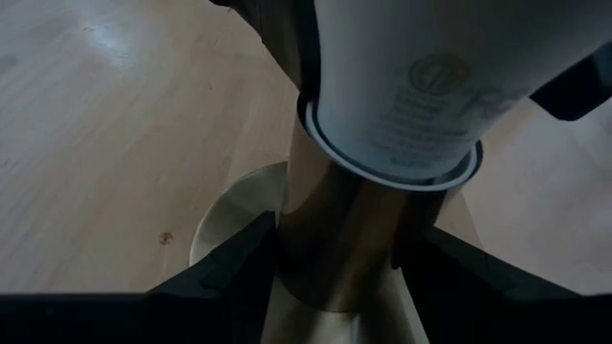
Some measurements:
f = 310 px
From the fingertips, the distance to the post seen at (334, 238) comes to 3 cm.
